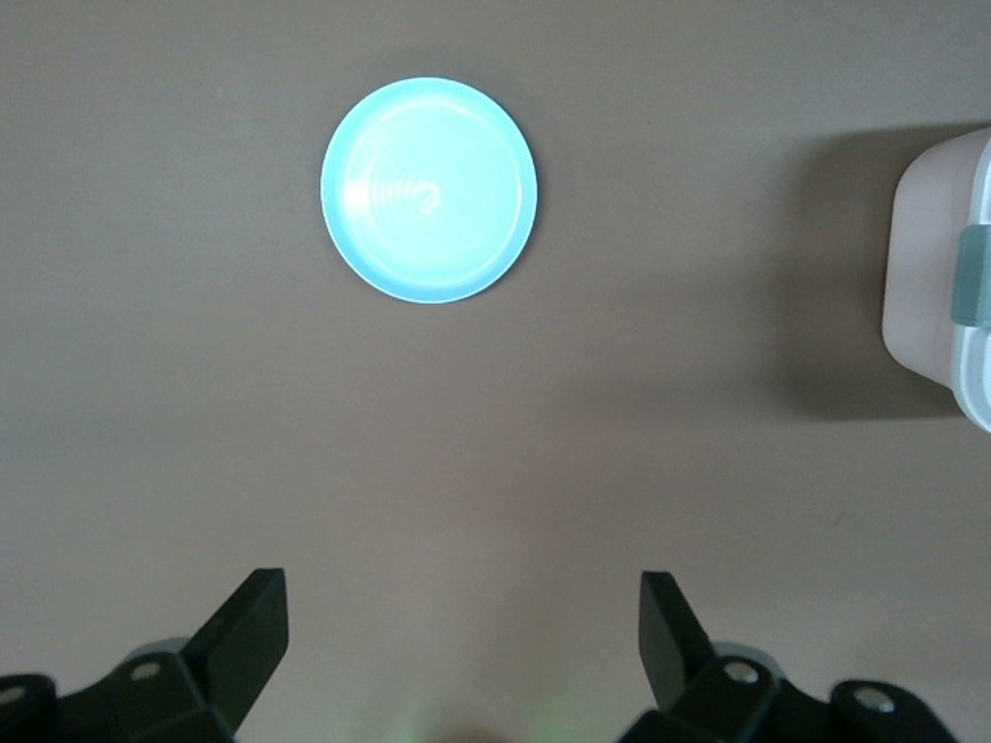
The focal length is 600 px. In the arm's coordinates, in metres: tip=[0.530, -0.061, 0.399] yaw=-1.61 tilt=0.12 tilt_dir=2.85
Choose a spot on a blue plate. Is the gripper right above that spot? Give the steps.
Blue plate: pixel (428, 178)
Where the gripper would land: (502, 355)
Gap right in the image ≈ -0.061 m
Gap up in the image ≈ 0.158 m
Image right, in the arm's axes = (cos(yaw), sin(yaw)) = (cos(-1.61), sin(-1.61)) = (-0.039, -0.999)
Image up, in the arm's axes = (-sin(yaw), cos(yaw)) = (0.999, -0.039)
Move = gap right × image right + gap up × image up = -0.061 × (-0.039, -0.999) + 0.158 × (0.999, -0.039) = (0.160, 0.055) m
Goal = tip + move = (0.530, -0.061) + (0.160, 0.055) = (0.690, -0.006) m
Distance to move = √(0.160² + 0.055²) = 0.169 m
Lined up (within 0.02 m)? 0.169 ≥ 0.02, so no
